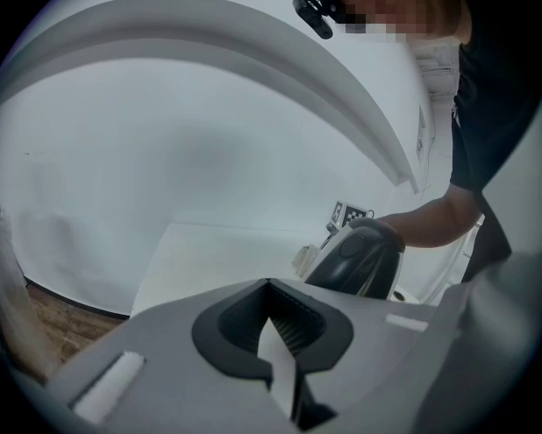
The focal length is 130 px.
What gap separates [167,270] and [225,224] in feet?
0.916

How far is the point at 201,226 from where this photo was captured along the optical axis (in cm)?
46.0

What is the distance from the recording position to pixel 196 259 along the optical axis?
0.302 meters

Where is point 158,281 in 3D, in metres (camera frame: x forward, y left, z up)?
(0.201, 0.226, -0.130)

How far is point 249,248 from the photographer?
0.419 meters

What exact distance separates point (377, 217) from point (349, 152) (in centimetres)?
77.6

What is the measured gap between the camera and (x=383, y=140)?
1.975 feet

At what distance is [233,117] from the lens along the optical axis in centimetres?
35.3

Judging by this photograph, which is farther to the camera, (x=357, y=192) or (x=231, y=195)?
(x=357, y=192)

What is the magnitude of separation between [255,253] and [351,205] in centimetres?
29.9

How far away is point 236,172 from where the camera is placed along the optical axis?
433 millimetres

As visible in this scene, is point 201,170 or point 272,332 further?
point 201,170

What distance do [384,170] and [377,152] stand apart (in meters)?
0.205

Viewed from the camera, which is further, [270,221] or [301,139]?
[270,221]

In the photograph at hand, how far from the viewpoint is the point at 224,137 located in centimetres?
37.1

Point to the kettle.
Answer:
(360, 256)

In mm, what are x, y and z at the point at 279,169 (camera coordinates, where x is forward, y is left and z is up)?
(487, -32, 181)

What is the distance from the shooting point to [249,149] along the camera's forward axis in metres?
0.417
